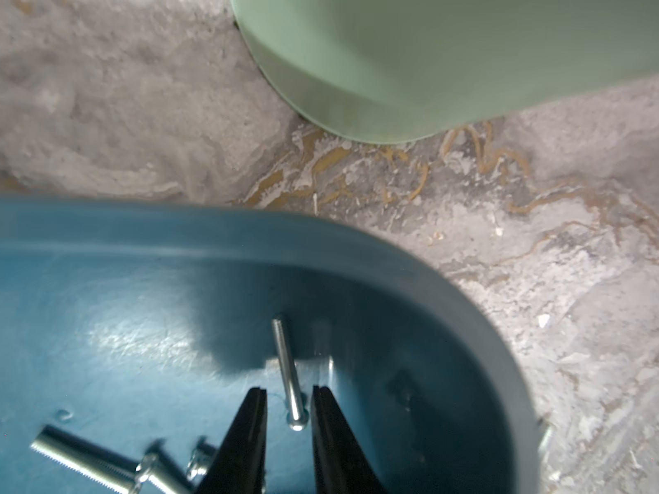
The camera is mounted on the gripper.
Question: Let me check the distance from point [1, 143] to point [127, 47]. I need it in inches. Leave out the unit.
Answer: 2.0

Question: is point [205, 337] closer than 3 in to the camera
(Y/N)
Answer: N.

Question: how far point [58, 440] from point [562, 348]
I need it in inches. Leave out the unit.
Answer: 8.5

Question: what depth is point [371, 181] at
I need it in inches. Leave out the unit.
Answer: 4.1

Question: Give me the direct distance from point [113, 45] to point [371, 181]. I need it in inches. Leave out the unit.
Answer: 3.7

